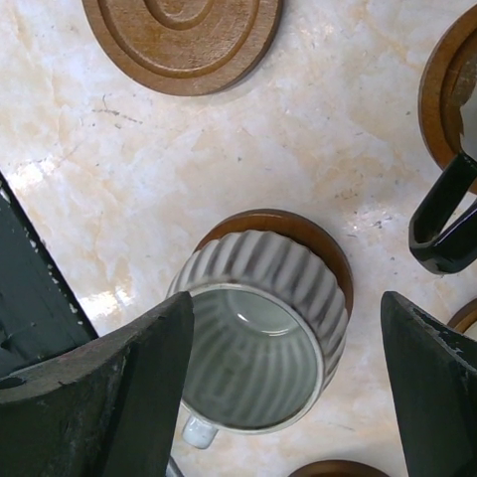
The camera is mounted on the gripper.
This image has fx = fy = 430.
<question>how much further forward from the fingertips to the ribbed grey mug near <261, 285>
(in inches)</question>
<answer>1.2 in</answer>
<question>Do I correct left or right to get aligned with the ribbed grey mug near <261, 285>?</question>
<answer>Left</answer>
